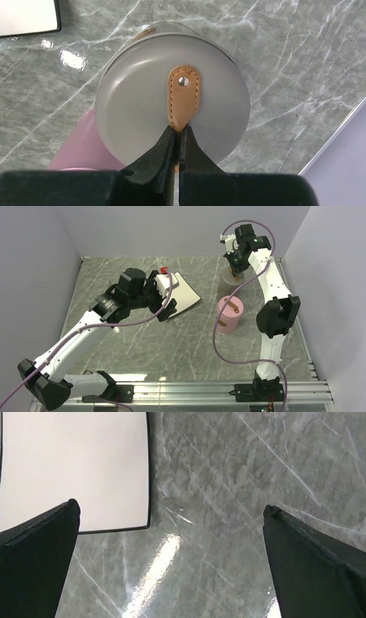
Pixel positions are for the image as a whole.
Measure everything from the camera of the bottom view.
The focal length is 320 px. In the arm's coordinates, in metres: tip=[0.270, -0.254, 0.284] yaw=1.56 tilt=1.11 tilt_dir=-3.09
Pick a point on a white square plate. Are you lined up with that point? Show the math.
White square plate: at (73, 454)
Spot straight below the gripper: (205, 534)
Gap right in the image: about -0.180 m
Gap up in the image: about 0.105 m
Image right, in the arm's axes = (cos(yaw), sin(yaw)) = (cos(1.56), sin(1.56)) = (0.011, 1.000)
Image up, in the arm's axes = (-sin(yaw), cos(yaw)) = (-1.000, 0.011)
Move = gap right * image right + gap up * image up = -0.180 * (0.011, 1.000) + 0.105 * (-1.000, 0.011) = (-0.107, -0.179) m
Target = tip + move = (0.270, -0.254) + (-0.107, -0.179) = (0.163, -0.433) m
Length of the move = sqrt((-0.107)^2 + (-0.179)^2) = 0.209 m
Lined up (within 0.02 m)? 0.209 >= 0.02, so no
